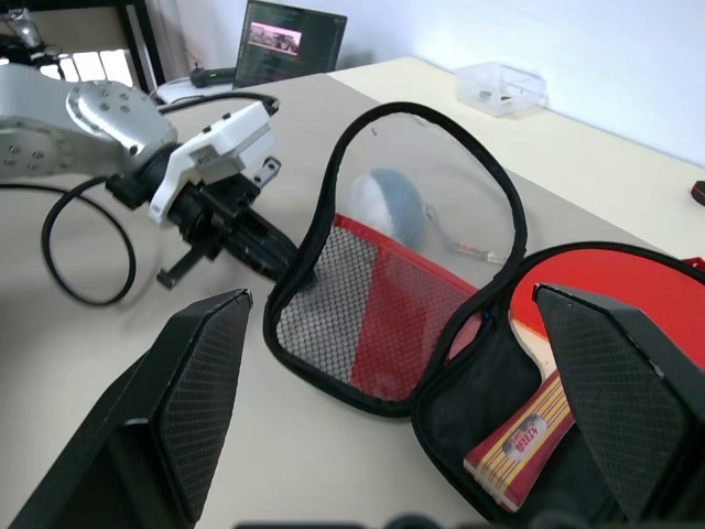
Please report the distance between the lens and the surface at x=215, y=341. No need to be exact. Roughly 81 mm.
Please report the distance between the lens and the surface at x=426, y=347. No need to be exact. Roughly 283 mm.
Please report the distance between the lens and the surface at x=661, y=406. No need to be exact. Roughly 63 mm.
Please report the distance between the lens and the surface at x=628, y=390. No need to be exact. Roughly 70 mm.
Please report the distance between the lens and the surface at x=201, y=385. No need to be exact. Roughly 73 mm.
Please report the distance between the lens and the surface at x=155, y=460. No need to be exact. Roughly 62 mm.
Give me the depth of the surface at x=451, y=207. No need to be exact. Roughly 413 mm.
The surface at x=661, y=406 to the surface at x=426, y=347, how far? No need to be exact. Roughly 223 mm.
